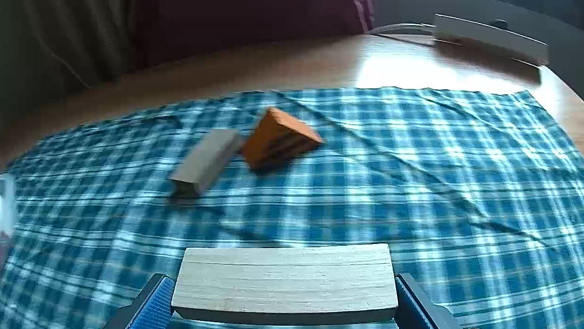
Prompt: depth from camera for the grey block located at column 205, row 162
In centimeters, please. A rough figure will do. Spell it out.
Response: twenty centimetres

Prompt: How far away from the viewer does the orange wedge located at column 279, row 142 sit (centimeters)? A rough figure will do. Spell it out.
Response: twenty centimetres

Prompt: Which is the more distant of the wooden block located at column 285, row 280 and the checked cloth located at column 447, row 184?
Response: the checked cloth

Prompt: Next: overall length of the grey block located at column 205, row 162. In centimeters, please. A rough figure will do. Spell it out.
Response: six centimetres

